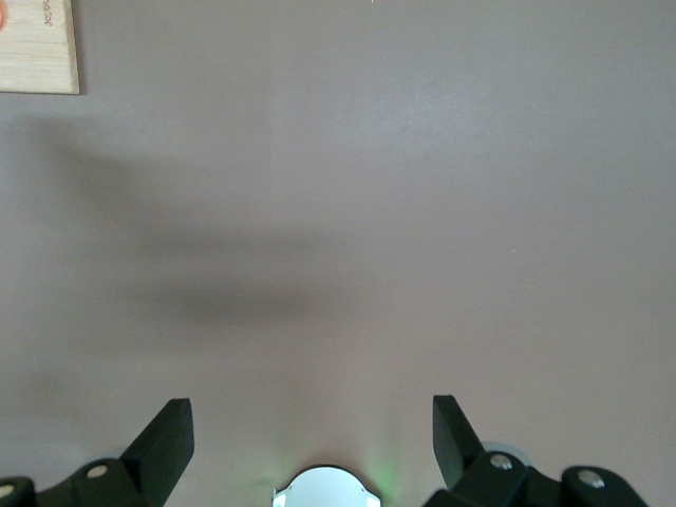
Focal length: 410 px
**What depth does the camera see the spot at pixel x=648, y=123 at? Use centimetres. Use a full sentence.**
The spot at pixel x=648, y=123 is at a depth of 57.9 centimetres.

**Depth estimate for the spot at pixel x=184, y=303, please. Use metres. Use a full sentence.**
Measured from the camera, the spot at pixel x=184, y=303 is 0.651 metres away.

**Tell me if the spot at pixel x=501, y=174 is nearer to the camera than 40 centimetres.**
no

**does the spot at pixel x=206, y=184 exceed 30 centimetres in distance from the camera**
yes

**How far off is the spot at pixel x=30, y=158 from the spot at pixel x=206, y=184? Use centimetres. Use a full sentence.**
Measured in 3D, the distance from the spot at pixel x=206, y=184 to the spot at pixel x=30, y=158 is 26.7 centimetres.

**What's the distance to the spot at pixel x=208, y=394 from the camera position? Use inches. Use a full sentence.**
The camera is separated from the spot at pixel x=208, y=394 by 26.9 inches.

